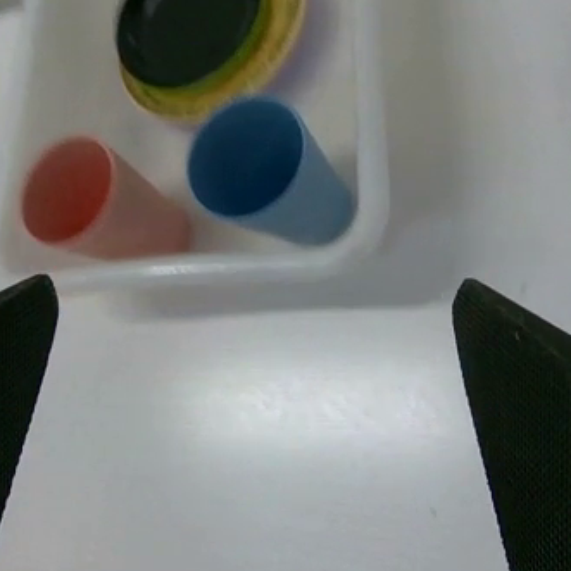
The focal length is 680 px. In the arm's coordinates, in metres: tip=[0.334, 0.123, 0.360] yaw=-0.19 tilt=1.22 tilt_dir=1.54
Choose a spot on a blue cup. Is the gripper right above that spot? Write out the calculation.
Blue cup: pixel (261, 175)
Where the gripper would land: (493, 383)
Error right in the picture ≈ -0.135 m
Error up in the picture ≈ 0.143 m
Picture right, in the arm's axes = (cos(yaw), sin(yaw)) = (cos(-0.19), sin(-0.19)) = (0.982, -0.189)
Picture up, in the arm's axes = (-sin(yaw), cos(yaw)) = (0.189, 0.982)
Move = error right × picture right + error up × picture up = -0.135 × (0.982, -0.189) + 0.143 × (0.189, 0.982) = (-0.106, 0.166) m
Goal = tip + move = (0.334, 0.123) + (-0.106, 0.166) = (0.228, 0.289) m
Distance to move = √((-0.106)² + 0.166²) = 0.197 m
Lined up (within 0.02 m)? 0.197 ≥ 0.02, so no
